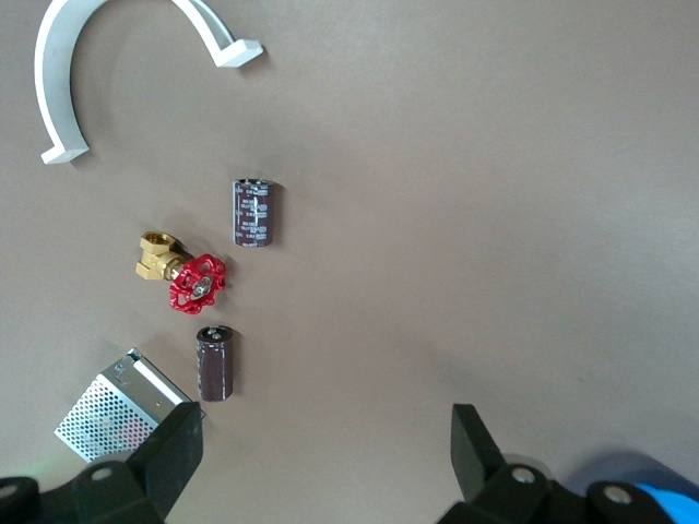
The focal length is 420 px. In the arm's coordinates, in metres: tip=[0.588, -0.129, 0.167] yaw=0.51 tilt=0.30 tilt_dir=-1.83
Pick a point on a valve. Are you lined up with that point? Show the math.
Valve: at (198, 278)
Where the gripper would land: (386, 281)
Offset right in the image: about -0.137 m
Offset up in the image: about 0.007 m
Image right, in the arm's axes = (cos(yaw), sin(yaw)) = (cos(0.51), sin(0.51)) = (0.873, 0.488)
Image up, in the arm's axes = (-sin(yaw), cos(yaw)) = (-0.488, 0.873)
Move = offset right * image right + offset up * image up = -0.137 * (0.873, 0.488) + 0.007 * (-0.488, 0.873) = (-0.123, -0.061) m
Goal = tip + move = (0.588, -0.129) + (-0.123, -0.061) = (0.465, -0.190) m
Distance to move = sqrt((-0.123)^2 + (-0.061)^2) = 0.137 m
Lined up (within 0.02 m)? 0.137 >= 0.02, so no
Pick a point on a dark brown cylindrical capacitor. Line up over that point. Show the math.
Dark brown cylindrical capacitor: at (214, 338)
Where the gripper would land: (386, 281)
Offset right in the image: about -0.143 m
Offset up in the image: about -0.054 m
Image right, in the arm's axes = (cos(yaw), sin(yaw)) = (cos(0.51), sin(0.51)) = (0.873, 0.488)
Image up, in the arm's axes = (-sin(yaw), cos(yaw)) = (-0.488, 0.873)
Move = offset right * image right + offset up * image up = -0.143 * (0.873, 0.488) + (-0.054) * (-0.488, 0.873) = (-0.098, -0.117) m
Goal = tip + move = (0.588, -0.129) + (-0.098, -0.117) = (0.490, -0.246) m
Distance to move = sqrt((-0.098)^2 + (-0.117)^2) = 0.153 m
Lined up to begin with (within 0.02 m)? 0.153 >= 0.02, so no
